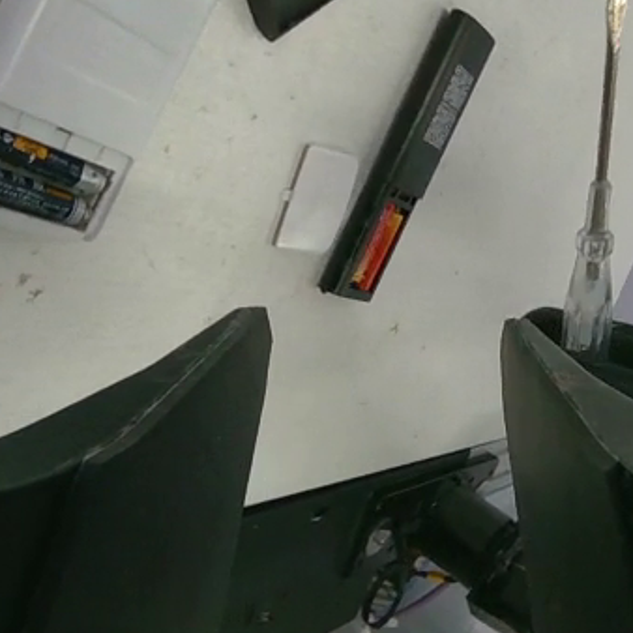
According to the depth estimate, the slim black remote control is 35.4 cm from the camera.
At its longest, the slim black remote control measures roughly 14.7 cm.
